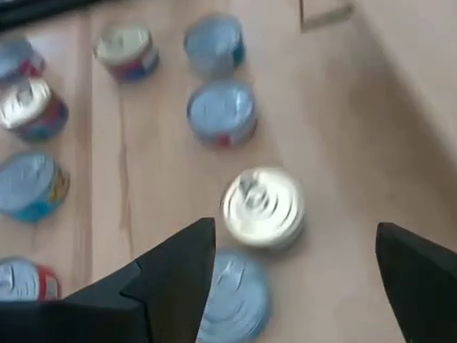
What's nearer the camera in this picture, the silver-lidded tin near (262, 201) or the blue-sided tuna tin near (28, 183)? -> The silver-lidded tin is closer.
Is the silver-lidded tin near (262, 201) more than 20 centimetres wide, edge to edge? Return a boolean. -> false
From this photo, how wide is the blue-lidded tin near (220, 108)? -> My estimate is 8.6 centimetres.
